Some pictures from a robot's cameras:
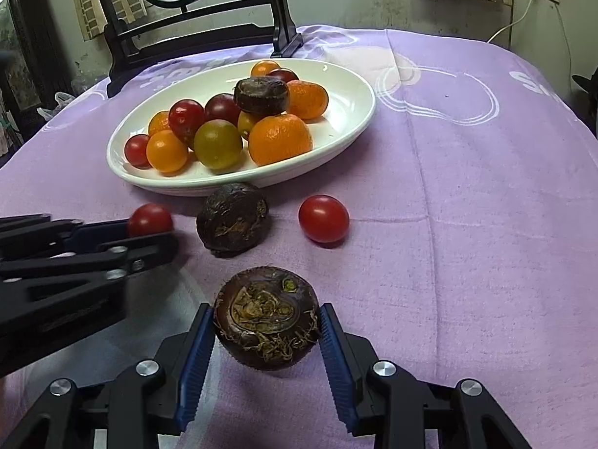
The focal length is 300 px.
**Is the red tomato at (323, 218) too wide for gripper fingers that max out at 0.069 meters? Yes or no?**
No.

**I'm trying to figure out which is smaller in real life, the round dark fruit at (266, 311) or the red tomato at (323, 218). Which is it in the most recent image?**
The red tomato.

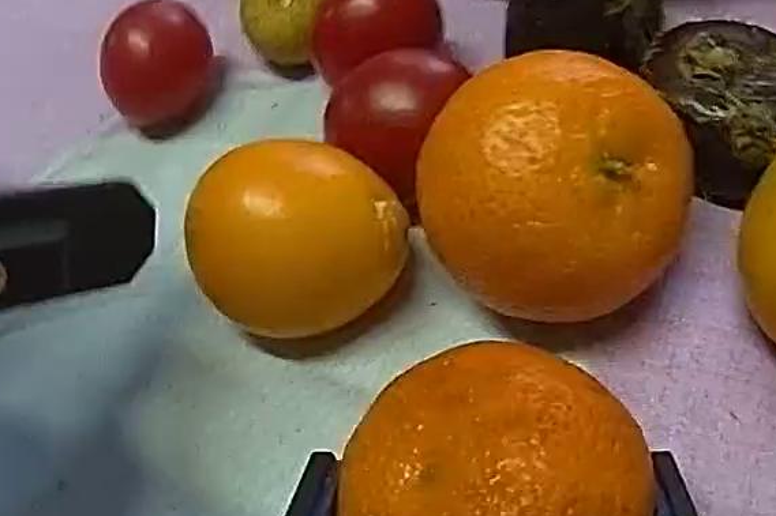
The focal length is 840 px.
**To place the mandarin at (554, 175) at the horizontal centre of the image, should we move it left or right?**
Left.

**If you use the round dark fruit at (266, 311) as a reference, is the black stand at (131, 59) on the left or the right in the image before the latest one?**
Left.

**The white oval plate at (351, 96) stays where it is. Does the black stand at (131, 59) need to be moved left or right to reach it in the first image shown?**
Right.

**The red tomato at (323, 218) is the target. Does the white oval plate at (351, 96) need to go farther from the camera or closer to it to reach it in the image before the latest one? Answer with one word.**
Closer.

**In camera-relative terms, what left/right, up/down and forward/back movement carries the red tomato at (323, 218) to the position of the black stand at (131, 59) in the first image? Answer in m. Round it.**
Left 0.31 meters / up 0.35 meters / forward 0.33 meters.

